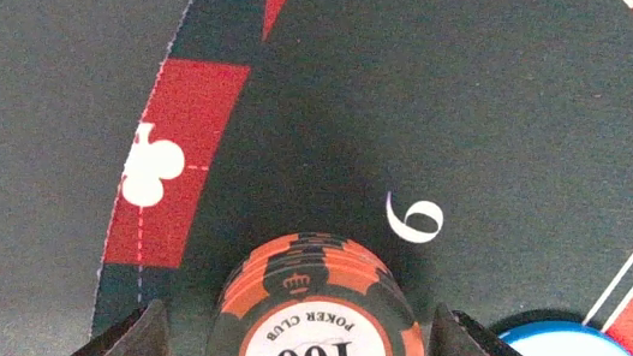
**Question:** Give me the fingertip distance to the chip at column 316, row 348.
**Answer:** Measured from the fingertips, the chip at column 316, row 348 is 1.4 cm away.

